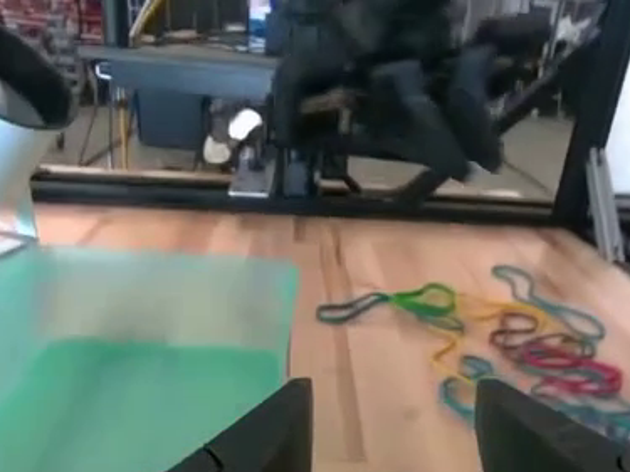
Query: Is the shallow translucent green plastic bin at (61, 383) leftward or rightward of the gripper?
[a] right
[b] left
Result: [b] left
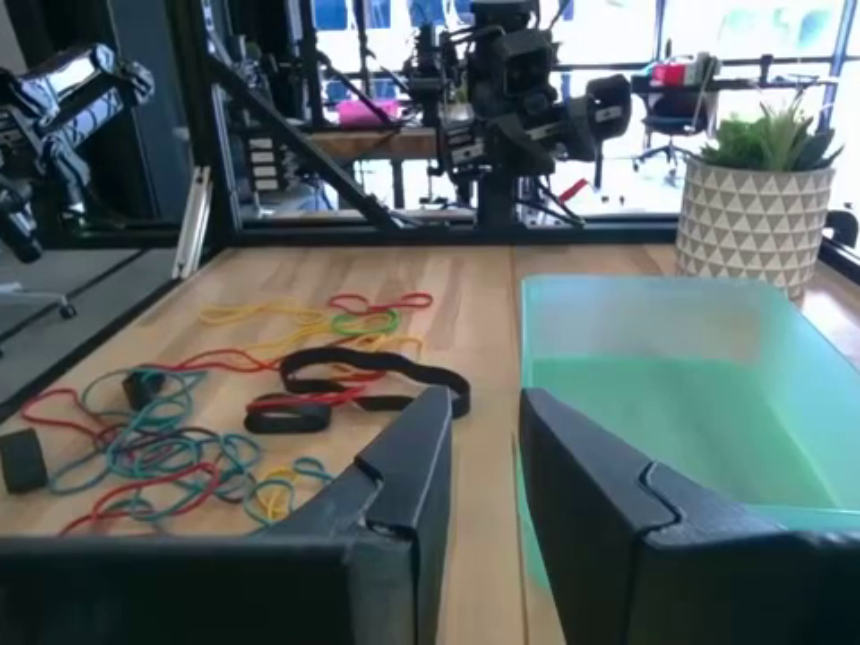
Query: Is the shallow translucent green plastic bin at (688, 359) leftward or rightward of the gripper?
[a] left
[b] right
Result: [b] right
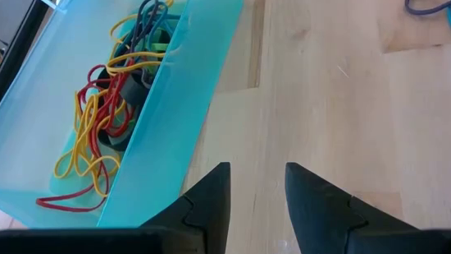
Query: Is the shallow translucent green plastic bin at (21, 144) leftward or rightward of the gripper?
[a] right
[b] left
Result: [b] left
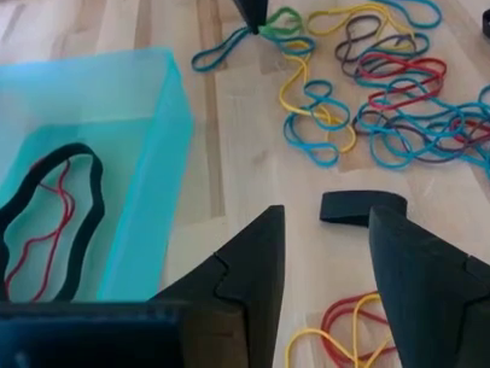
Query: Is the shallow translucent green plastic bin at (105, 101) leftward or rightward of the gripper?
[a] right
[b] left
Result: [b] left
